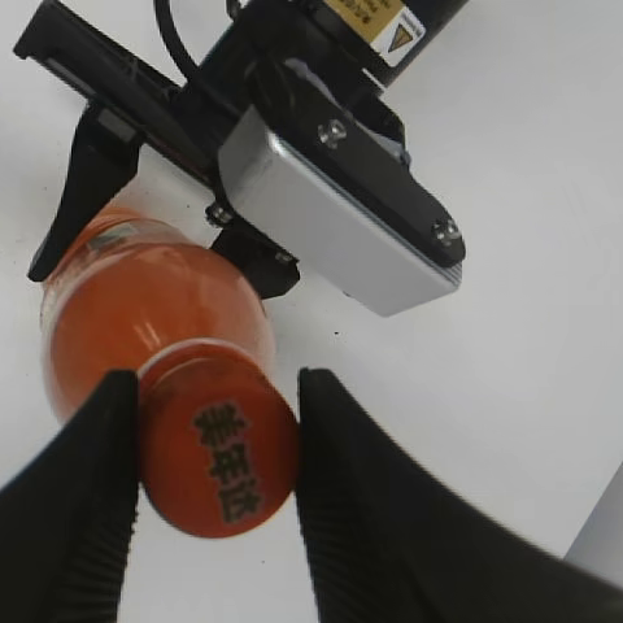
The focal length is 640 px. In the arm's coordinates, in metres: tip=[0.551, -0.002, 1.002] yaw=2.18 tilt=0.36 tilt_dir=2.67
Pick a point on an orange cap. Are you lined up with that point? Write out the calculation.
Orange cap: pixel (218, 431)
Spot straight below the gripper: (220, 422)
Gap right in the image ≈ -0.004 m
Gap up in the image ≈ 0.004 m
Image right, in the arm's axes = (cos(yaw), sin(yaw)) = (cos(2.18), sin(2.18)) = (-0.572, 0.820)
Image up, in the arm's axes = (-sin(yaw), cos(yaw)) = (-0.820, -0.572)
Move = gap right × image right + gap up × image up = -0.004 × (-0.572, 0.820) + 0.004 × (-0.820, -0.572) = (-0.001, -0.006) m
Target = tip + move = (0.551, -0.002) + (-0.001, -0.006) = (0.550, -0.008) m
Distance to move = √((-0.001)² + (-0.006)²) = 0.006 m
Lined up (within 0.02 m)? 0.006 < 0.02, so yes
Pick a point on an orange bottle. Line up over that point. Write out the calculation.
Orange bottle: pixel (140, 299)
Spot straight below the gripper: (220, 422)
Gap right in the image ≈ -0.007 m
Gap up in the image ≈ 0.015 m
Image right, in the arm's axes = (cos(yaw), sin(yaw)) = (cos(2.18), sin(2.18)) = (-0.572, 0.820)
Image up, in the arm's axes = (-sin(yaw), cos(yaw)) = (-0.820, -0.572)
Move = gap right × image right + gap up × image up = -0.007 × (-0.572, 0.820) + 0.015 × (-0.820, -0.572) = (-0.008, -0.014) m
Target = tip + move = (0.551, -0.002) + (-0.008, -0.014) = (0.543, -0.016) m
Distance to move = √((-0.008)² + (-0.014)²) = 0.016 m
Lined up to begin with (within 0.02 m)? 0.016 < 0.02, so yes
